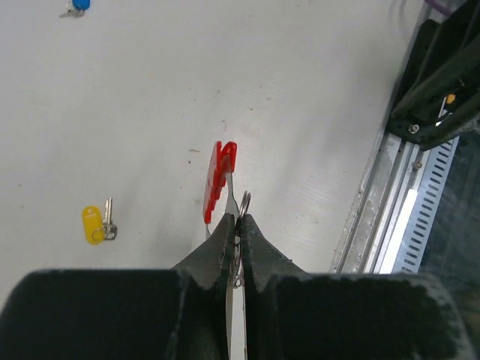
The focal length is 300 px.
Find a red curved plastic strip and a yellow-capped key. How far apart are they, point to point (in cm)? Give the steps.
Red curved plastic strip: pixel (222, 160), depth ≈ 19.2 cm
Yellow-capped key: pixel (91, 214), depth ≈ 36.5 cm
Difference across the image ≈ 18.3 cm
Depth difference = 36.5 - 19.2 = 17.3 cm
Total distance = √(difference across the image² + depth difference²) = √(18.3² + 17.3²) = 25.2 cm
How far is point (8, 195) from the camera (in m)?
0.357
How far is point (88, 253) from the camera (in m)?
0.362
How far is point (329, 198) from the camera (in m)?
0.410
